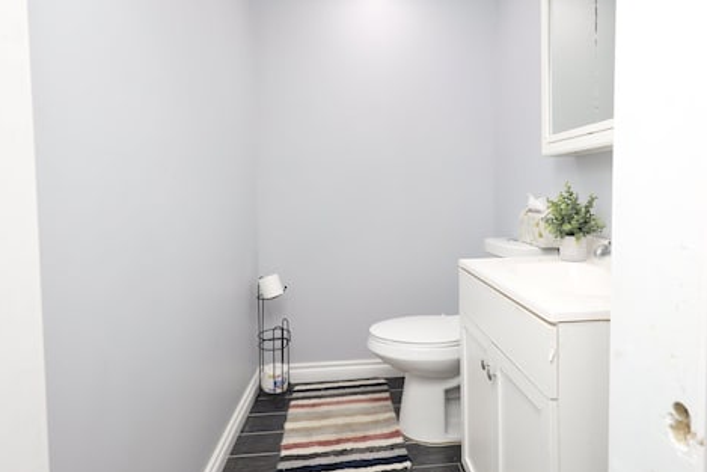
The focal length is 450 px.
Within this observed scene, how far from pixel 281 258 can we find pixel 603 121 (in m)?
1.82

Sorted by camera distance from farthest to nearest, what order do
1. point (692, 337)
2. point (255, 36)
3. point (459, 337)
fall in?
point (255, 36) > point (459, 337) > point (692, 337)

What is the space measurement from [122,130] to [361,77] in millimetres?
1647

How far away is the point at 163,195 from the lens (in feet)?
4.38

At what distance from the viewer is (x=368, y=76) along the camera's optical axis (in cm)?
249

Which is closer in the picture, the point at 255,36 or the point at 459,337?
the point at 459,337

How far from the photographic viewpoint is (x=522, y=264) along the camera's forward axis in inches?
60.5

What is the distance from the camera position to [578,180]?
169 centimetres

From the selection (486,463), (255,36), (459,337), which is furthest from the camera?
(255,36)

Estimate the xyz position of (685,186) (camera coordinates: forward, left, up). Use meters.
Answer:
(0.51, -0.40, 0.06)

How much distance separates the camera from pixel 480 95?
2532 mm

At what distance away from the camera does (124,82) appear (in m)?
1.10

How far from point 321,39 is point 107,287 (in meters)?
1.90

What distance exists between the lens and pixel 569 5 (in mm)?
1450

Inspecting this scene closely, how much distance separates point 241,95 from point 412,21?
1.06 metres

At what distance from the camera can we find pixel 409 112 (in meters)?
2.52

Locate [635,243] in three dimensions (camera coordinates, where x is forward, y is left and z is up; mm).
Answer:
(616, -409, -11)

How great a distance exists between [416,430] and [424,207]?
118cm

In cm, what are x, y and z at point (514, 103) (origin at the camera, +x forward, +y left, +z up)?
(223, -84, 69)

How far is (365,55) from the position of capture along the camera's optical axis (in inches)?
97.6

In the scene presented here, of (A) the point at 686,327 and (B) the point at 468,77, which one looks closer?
(A) the point at 686,327

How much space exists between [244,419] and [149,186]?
1.46 metres

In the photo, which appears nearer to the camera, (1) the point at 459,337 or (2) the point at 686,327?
(2) the point at 686,327
